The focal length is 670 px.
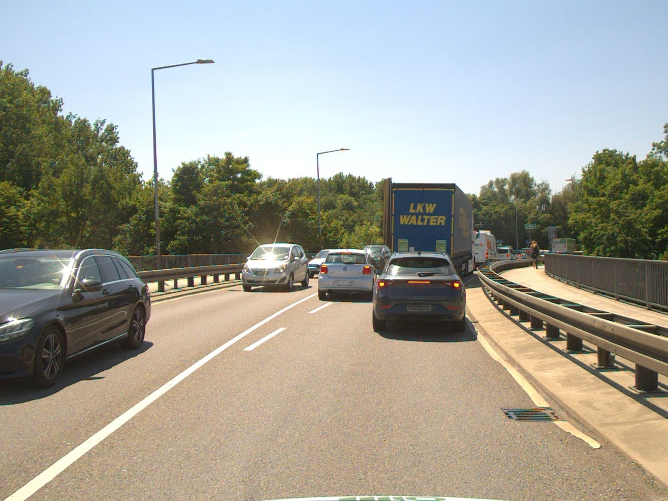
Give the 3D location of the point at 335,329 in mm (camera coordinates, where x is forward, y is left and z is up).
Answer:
(12967, -26, -1448)

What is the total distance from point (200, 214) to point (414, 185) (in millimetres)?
26626

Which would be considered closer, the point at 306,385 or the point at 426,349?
the point at 306,385

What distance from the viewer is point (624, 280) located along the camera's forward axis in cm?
1565

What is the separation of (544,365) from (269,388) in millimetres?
3525

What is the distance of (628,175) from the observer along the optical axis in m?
66.2

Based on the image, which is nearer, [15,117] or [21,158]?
[21,158]

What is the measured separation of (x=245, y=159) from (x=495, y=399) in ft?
165

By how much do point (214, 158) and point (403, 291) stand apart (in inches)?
1768

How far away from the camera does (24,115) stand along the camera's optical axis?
7571 cm

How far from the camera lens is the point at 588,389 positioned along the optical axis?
272 inches

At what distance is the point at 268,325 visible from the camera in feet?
45.1

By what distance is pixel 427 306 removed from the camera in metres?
11.6

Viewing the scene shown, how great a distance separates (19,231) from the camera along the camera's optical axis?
5832 centimetres

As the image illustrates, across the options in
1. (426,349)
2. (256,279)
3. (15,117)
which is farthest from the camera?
(15,117)

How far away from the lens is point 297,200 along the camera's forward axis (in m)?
52.6

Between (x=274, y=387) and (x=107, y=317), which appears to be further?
(x=107, y=317)

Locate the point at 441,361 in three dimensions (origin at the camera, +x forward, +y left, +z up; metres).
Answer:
(9.33, -1.49, -1.47)

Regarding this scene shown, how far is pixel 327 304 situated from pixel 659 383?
12.4m

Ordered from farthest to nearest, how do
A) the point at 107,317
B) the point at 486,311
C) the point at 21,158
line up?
the point at 21,158, the point at 486,311, the point at 107,317

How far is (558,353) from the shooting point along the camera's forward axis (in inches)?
357

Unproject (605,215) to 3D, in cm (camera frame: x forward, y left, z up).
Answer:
(6286, -2567, 312)

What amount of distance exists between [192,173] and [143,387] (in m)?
47.4
